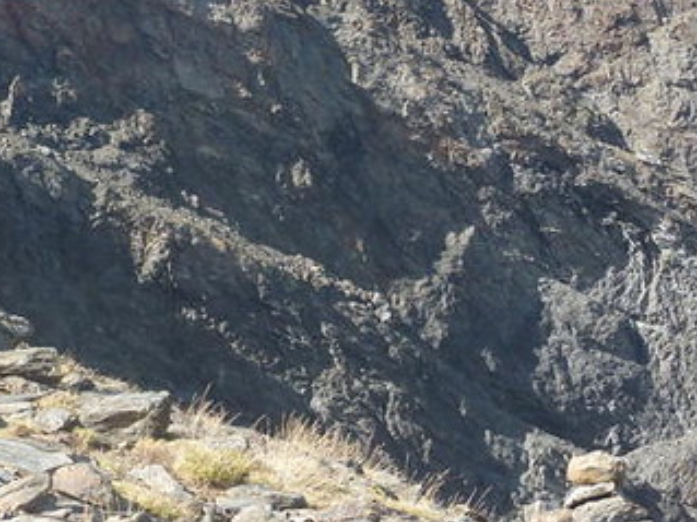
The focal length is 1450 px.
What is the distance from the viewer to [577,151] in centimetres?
6702

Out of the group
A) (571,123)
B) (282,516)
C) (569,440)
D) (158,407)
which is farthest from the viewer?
(571,123)

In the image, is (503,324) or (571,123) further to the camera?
(571,123)

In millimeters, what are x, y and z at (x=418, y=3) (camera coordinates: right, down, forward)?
(3527, -12973, 72348)

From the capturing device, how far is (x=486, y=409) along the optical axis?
53.1 m

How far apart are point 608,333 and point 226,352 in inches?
809

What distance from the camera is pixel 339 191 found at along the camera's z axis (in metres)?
58.9

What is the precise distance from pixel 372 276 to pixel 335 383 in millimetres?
10609

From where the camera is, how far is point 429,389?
5122 centimetres

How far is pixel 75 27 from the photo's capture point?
2149 inches

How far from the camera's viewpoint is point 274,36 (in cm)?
6084

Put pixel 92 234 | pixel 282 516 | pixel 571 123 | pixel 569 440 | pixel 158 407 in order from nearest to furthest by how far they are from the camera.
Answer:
pixel 282 516, pixel 158 407, pixel 92 234, pixel 569 440, pixel 571 123

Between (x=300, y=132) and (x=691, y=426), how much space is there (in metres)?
19.8

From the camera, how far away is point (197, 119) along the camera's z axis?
55.9 metres

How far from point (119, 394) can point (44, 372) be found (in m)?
0.74

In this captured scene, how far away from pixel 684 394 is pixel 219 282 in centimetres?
2278

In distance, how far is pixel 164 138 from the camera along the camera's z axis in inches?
2106

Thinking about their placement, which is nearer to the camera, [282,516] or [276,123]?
[282,516]

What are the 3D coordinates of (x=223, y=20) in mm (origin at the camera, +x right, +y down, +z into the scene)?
(-5130, -9903, 59008)

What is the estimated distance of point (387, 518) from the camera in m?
9.71

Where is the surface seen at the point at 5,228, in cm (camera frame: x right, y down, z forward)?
(-1052, -100, 4399)

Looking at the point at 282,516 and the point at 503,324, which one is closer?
the point at 282,516

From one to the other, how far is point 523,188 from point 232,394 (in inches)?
890
